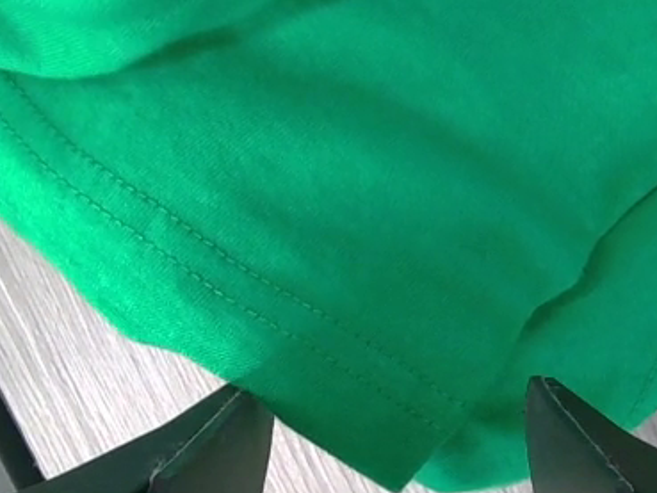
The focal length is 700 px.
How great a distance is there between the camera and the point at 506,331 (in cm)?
14.2

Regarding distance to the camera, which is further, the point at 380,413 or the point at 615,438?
the point at 380,413

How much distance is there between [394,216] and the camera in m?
0.14

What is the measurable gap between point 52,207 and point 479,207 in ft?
0.28

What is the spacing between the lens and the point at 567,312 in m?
0.15

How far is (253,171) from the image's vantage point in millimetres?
138

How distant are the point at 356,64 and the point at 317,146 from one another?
0.78 inches

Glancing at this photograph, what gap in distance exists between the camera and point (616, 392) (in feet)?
0.51

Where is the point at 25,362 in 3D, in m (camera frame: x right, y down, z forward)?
(-0.113, 0.044, 0.273)

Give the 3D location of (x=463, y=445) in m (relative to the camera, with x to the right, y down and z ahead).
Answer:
(0.031, 0.046, 0.156)

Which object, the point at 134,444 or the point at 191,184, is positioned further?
the point at 191,184

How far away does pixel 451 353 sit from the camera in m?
0.14

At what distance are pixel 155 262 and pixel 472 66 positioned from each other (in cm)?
7.5

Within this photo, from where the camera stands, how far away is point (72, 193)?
14.1 cm

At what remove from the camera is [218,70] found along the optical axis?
0.14 m

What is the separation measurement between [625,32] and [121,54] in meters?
0.10

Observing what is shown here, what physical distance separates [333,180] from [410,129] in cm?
2.0

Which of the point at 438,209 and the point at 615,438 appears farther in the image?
the point at 438,209

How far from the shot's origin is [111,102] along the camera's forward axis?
0.14m

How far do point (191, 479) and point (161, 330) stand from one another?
0.154 feet

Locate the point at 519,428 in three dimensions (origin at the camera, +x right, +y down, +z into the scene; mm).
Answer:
(44, 42, 156)
